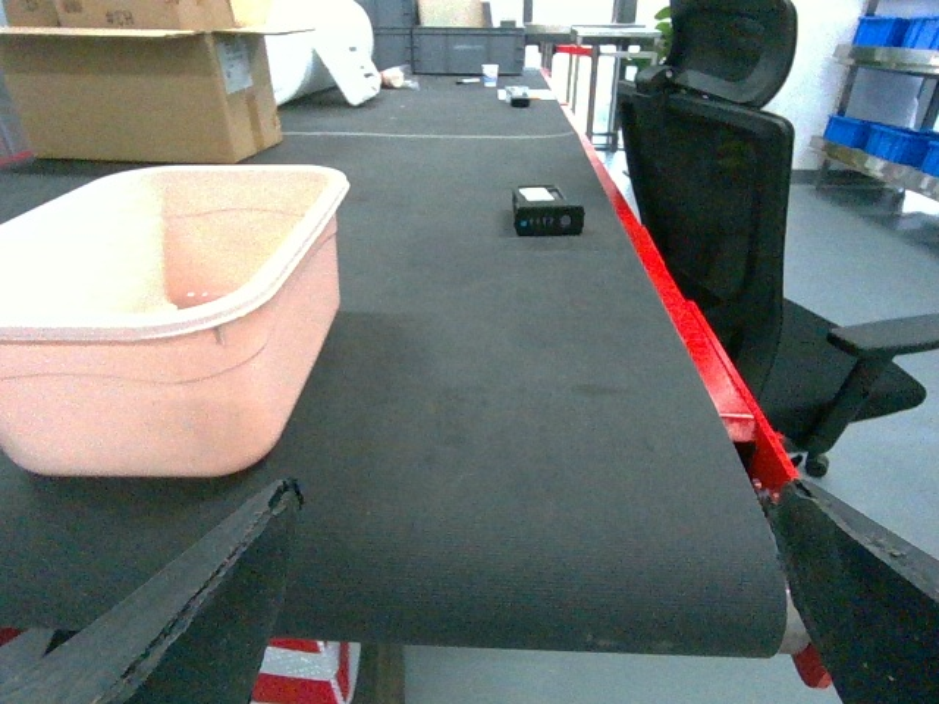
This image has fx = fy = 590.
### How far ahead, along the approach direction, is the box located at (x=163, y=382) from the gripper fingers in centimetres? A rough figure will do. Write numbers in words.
Twenty-one centimetres

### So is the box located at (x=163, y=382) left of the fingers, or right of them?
Left

